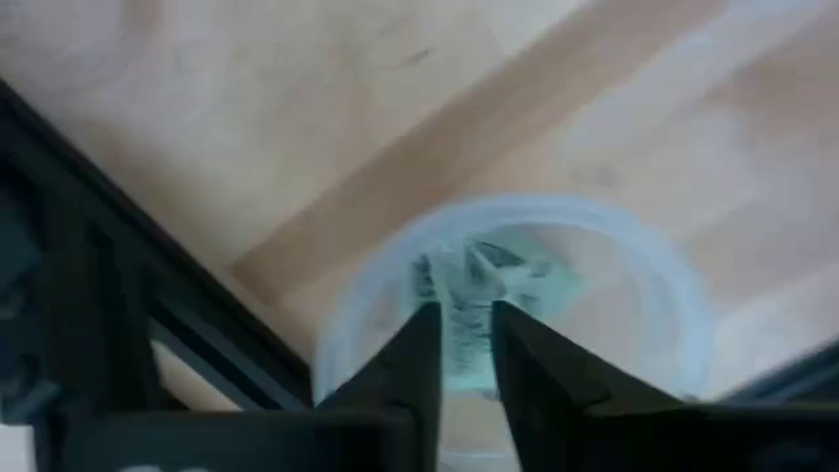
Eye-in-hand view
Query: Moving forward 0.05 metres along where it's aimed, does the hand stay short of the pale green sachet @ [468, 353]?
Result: no
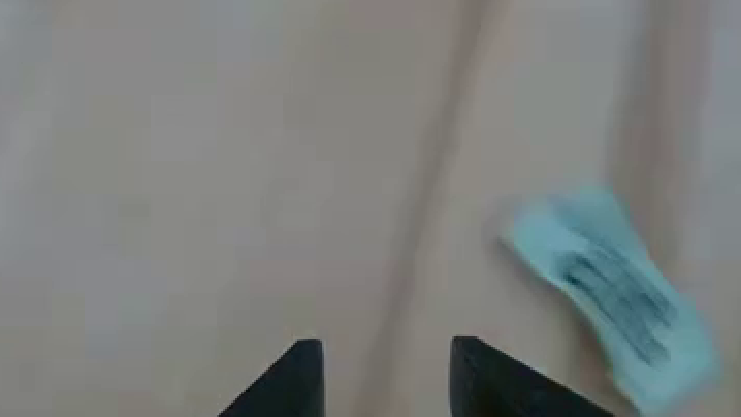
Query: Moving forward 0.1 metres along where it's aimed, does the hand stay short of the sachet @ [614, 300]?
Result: no
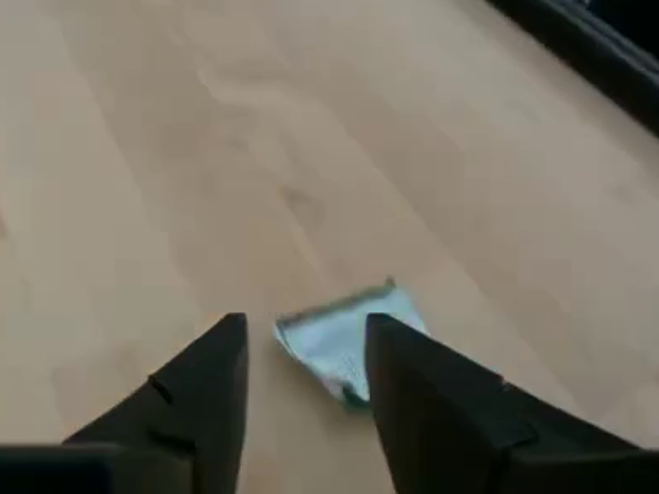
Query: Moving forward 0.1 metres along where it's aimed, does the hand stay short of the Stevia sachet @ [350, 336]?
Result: no
